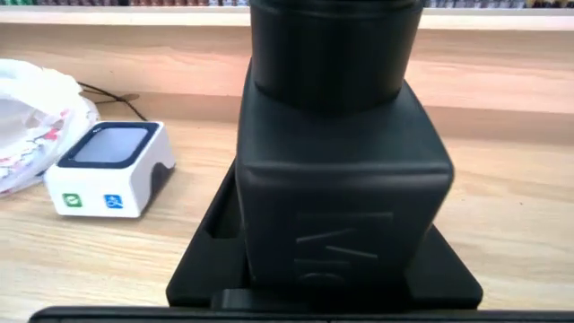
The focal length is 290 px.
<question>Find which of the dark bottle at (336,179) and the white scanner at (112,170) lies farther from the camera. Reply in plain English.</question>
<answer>I think the white scanner.</answer>
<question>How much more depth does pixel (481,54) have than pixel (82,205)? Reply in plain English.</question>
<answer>Close to 19.2 cm.</answer>
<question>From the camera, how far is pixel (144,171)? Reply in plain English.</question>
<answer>About 32.7 cm.</answer>
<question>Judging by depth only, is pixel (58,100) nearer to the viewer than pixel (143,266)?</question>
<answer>Nope.</answer>
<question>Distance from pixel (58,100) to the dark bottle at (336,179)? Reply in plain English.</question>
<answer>Roughly 61.4 cm.</answer>
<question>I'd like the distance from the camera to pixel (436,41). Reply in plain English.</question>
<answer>50.6 cm from the camera.</answer>
